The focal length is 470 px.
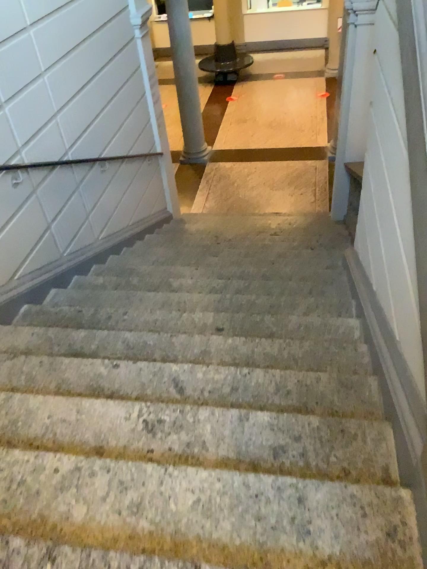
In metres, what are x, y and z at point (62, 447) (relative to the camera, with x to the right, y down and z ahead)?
(-0.58, 0.65, 1.82)

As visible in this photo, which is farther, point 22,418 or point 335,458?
point 22,418

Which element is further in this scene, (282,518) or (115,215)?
(115,215)

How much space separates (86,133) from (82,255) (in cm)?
107

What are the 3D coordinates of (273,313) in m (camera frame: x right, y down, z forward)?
(0.39, 0.22, 3.03)

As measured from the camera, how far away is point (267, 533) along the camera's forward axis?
4.48 feet

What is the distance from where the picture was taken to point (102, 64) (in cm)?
440

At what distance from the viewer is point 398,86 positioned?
2037 millimetres

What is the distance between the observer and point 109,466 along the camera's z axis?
1.59 metres

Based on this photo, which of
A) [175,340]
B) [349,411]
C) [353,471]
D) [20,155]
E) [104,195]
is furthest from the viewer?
[104,195]

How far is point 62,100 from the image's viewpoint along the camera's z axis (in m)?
3.69

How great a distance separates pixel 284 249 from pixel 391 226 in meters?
2.52

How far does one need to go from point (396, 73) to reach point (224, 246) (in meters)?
2.86

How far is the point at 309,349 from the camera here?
2.54m

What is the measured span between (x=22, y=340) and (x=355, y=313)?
204 cm

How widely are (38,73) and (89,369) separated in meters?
2.21

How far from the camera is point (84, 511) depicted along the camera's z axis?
147 cm

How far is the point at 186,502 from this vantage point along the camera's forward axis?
1455mm

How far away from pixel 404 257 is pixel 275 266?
2.20m

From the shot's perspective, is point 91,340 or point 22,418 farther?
point 91,340

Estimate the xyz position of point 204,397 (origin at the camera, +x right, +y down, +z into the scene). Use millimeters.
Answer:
(-35, 527, 2080)

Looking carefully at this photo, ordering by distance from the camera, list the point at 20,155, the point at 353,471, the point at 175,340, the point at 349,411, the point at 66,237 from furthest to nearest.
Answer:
the point at 66,237
the point at 20,155
the point at 175,340
the point at 349,411
the point at 353,471

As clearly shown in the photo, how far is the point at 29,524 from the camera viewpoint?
4.76 ft
